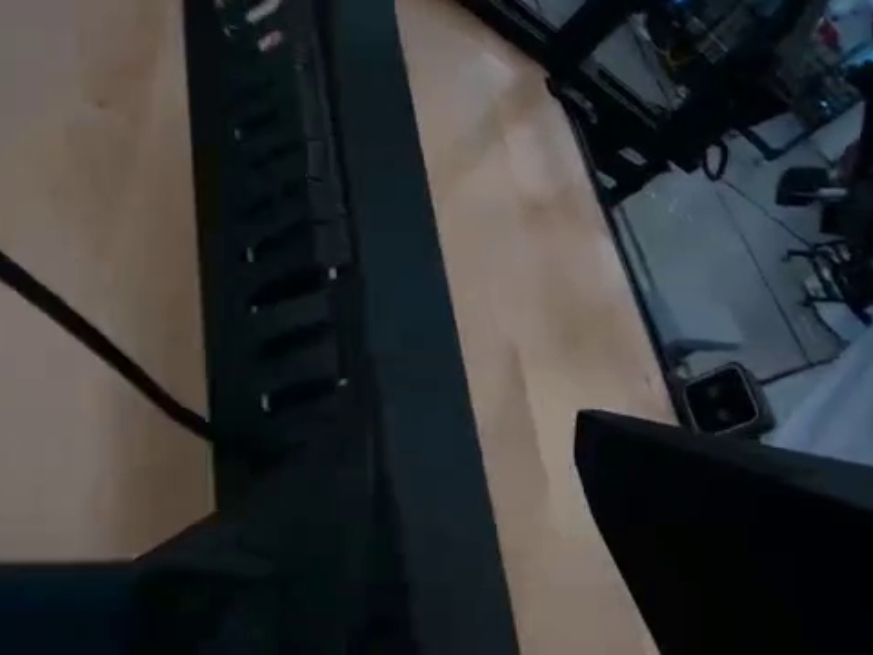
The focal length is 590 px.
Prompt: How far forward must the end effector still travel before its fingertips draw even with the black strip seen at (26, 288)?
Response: Still 8cm.

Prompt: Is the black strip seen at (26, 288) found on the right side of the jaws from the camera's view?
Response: Nope

